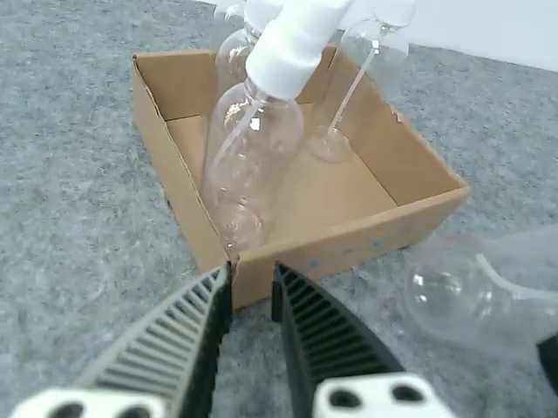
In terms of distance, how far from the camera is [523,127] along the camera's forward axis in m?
0.430

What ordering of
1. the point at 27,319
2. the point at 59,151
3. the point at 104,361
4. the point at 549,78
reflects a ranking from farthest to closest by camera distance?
1. the point at 549,78
2. the point at 59,151
3. the point at 27,319
4. the point at 104,361

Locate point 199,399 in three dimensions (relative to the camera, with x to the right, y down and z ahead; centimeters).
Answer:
(-1.8, 4.3, 9.1)

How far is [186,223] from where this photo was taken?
0.754 feet

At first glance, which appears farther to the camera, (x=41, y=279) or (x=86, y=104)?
(x=86, y=104)

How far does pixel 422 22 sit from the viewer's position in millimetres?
494

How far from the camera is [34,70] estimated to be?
294mm

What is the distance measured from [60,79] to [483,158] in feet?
1.231

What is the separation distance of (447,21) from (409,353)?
0.437 metres

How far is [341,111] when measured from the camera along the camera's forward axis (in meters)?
0.314

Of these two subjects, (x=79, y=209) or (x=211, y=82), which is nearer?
(x=79, y=209)

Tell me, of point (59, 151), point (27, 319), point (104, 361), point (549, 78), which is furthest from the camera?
point (549, 78)

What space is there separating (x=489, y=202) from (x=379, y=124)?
130 millimetres

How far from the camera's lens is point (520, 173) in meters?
0.382

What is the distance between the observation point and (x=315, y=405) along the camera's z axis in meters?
0.074

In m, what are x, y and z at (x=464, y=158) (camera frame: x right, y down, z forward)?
(0.178, -0.051, 0.377)

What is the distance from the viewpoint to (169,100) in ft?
0.984

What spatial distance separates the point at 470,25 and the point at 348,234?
43.4cm

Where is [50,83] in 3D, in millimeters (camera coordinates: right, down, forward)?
(-168, -95, 291)

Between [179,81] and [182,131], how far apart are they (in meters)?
0.038

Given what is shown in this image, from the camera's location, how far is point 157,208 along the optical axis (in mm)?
247

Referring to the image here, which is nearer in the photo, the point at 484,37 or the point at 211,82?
the point at 211,82
